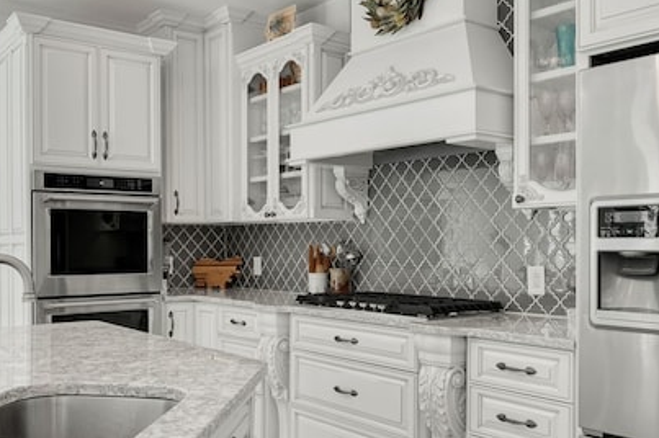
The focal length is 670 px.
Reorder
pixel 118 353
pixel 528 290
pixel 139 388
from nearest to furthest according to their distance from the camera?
pixel 139 388
pixel 118 353
pixel 528 290

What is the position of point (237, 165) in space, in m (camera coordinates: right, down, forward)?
(-0.60, -0.35, 4.40)

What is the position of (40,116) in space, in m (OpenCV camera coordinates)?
(-1.63, -0.58, 3.72)

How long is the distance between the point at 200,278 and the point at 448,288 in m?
1.96

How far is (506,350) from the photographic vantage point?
253cm

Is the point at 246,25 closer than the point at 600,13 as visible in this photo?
No

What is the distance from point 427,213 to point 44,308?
2.17 m

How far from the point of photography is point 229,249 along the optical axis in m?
4.99

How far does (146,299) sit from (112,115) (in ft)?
3.73

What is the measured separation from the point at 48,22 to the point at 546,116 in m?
2.71

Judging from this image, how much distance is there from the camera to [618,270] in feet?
6.92

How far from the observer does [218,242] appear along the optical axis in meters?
4.97

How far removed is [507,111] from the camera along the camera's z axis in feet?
9.69

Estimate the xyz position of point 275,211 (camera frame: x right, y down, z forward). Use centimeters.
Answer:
(-33, -4, 409)

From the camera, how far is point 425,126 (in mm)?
2996

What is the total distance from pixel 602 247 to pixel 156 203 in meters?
2.79

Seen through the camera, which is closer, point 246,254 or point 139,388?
point 139,388

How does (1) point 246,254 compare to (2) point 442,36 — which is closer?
(2) point 442,36

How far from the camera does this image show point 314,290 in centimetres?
396

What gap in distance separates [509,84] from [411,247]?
104 centimetres

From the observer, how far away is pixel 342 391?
125 inches

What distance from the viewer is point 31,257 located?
142 inches

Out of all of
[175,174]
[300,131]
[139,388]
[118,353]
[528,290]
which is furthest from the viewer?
[175,174]
